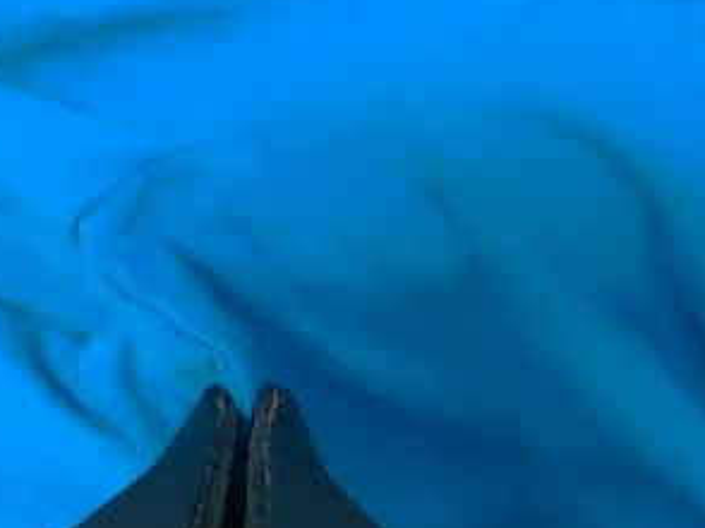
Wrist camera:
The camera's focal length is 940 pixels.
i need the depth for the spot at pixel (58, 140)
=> 18.9 cm
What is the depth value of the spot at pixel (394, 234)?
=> 18.1 cm
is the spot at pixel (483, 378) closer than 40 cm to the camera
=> yes
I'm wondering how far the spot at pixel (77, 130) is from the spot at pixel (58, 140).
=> 0.4 cm
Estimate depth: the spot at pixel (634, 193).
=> 17.2 cm
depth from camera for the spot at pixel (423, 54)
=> 17.5 cm
